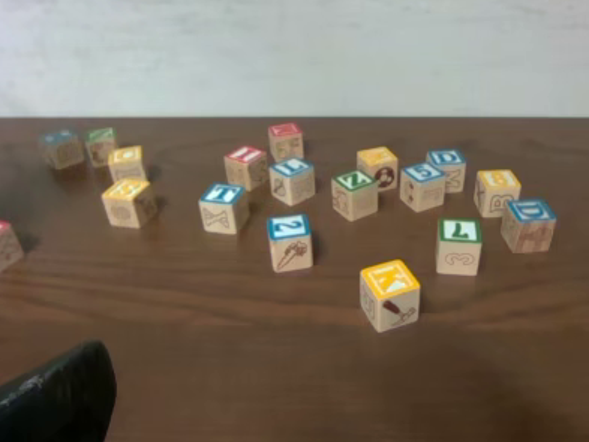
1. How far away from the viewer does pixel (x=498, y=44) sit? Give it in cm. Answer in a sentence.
Pixel (x=498, y=44) lies at roughly 53.5 cm from the camera.
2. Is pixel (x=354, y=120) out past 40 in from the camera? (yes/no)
no
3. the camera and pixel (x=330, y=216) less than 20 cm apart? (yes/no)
no
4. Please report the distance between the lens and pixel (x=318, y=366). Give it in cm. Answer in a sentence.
Pixel (x=318, y=366) lies at roughly 29.6 cm from the camera.
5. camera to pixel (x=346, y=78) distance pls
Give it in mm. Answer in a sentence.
From the viewpoint of this photo, pixel (x=346, y=78) is 584 mm away.
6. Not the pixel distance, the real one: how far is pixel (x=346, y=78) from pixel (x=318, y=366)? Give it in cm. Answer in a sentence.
The direct distance between pixel (x=346, y=78) and pixel (x=318, y=366) works out to 39.2 cm.
